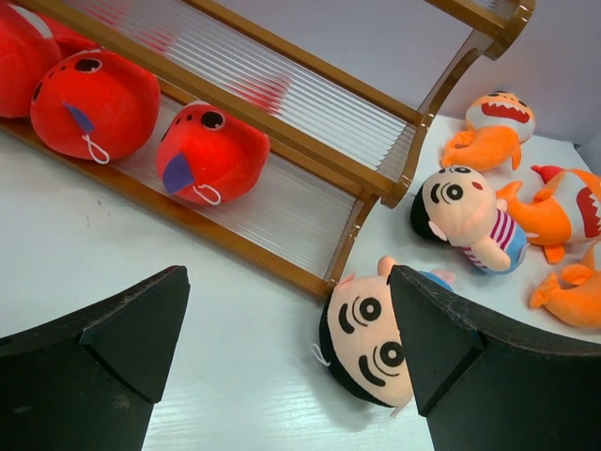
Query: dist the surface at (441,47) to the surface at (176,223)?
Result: 21.0 inches
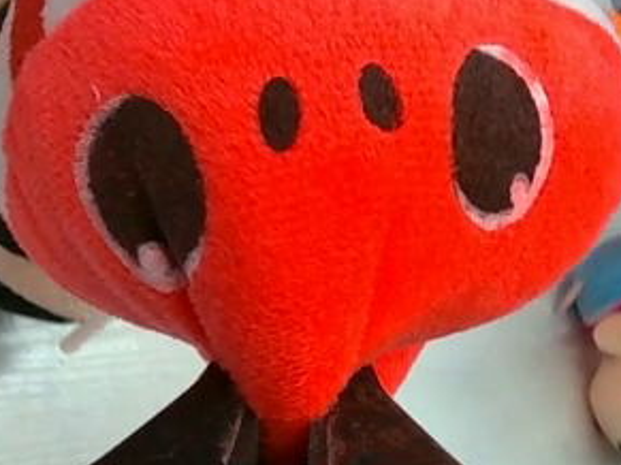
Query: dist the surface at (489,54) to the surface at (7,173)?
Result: 2.6 inches
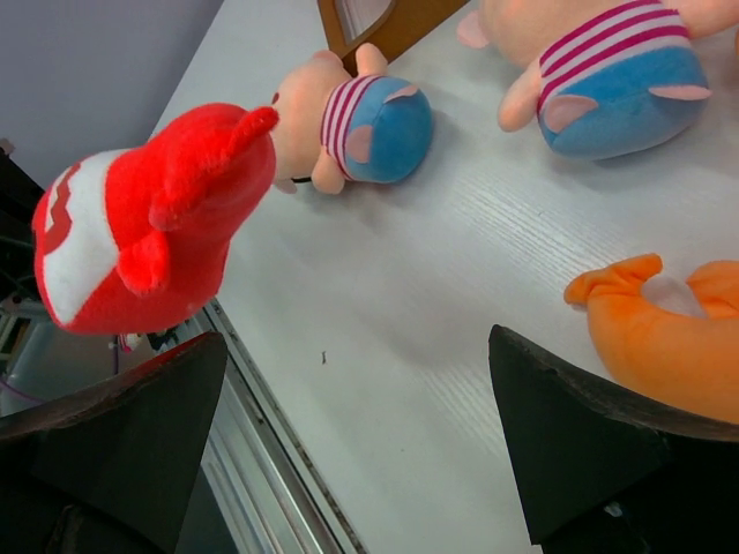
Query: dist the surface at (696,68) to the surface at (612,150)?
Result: 2.2 inches
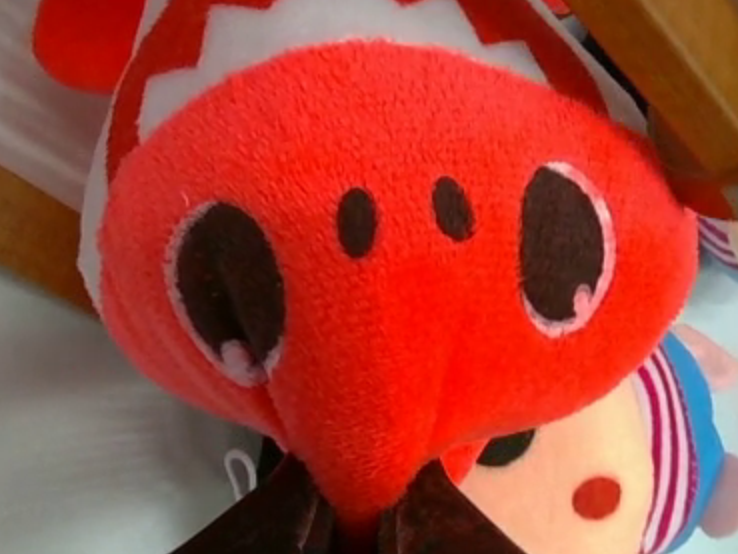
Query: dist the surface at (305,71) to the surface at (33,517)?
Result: 5.9 inches
